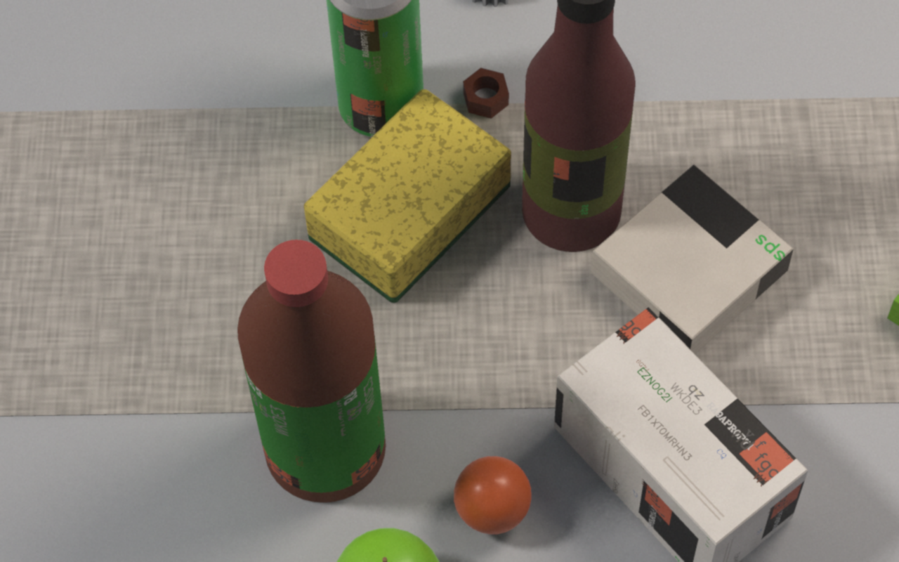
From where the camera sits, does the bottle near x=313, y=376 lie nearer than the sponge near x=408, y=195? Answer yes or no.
Yes
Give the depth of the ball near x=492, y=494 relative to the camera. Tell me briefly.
Measured from the camera, the ball near x=492, y=494 is 115.9 cm away.
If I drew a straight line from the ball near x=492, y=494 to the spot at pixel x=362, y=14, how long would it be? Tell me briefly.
Going straight from the ball near x=492, y=494 to the spot at pixel x=362, y=14 covers 27.7 cm.
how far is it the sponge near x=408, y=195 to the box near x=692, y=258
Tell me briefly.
Taking depth into account, the sponge near x=408, y=195 and the box near x=692, y=258 are 16.9 cm apart.
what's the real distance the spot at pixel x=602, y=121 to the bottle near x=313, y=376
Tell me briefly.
The distance from the spot at pixel x=602, y=121 to the bottle near x=313, y=376 is 21.8 cm.
